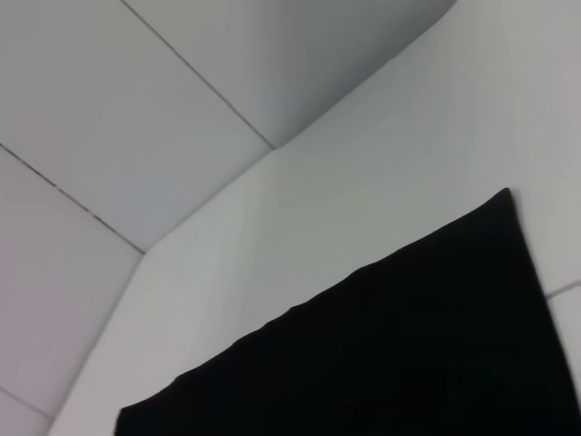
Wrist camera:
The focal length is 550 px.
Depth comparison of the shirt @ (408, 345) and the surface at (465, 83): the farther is the surface at (465, 83).
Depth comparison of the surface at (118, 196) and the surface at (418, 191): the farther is the surface at (118, 196).
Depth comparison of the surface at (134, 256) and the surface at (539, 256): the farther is the surface at (134, 256).
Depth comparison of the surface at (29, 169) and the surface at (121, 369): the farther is the surface at (29, 169).
